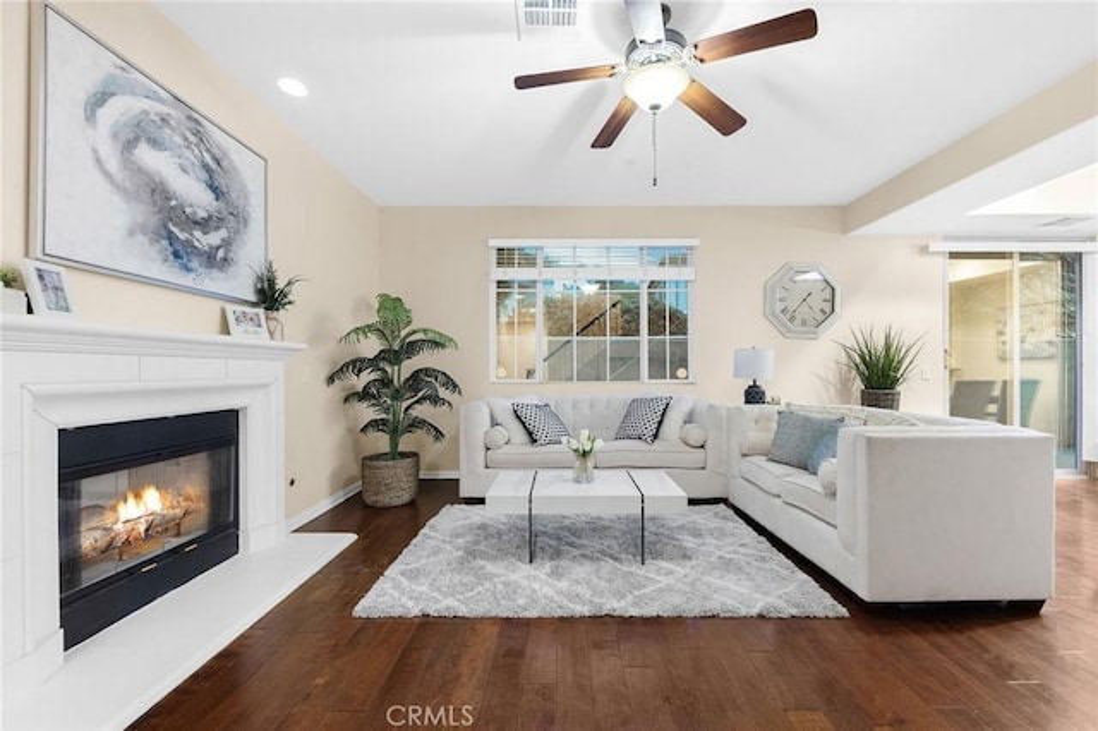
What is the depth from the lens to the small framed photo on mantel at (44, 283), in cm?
172.0
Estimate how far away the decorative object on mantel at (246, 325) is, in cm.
278.5
